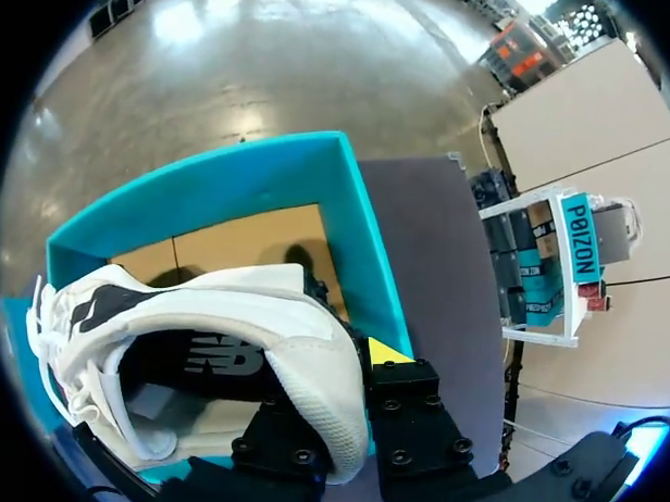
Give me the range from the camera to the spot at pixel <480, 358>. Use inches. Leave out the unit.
14.0
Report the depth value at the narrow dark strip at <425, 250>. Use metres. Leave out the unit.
0.354
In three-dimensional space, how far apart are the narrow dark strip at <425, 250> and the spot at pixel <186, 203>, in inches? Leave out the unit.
13.5
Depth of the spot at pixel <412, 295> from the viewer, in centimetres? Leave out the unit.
33.6
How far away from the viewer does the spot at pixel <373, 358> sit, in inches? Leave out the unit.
3.6
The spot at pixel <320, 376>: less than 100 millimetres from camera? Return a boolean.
True
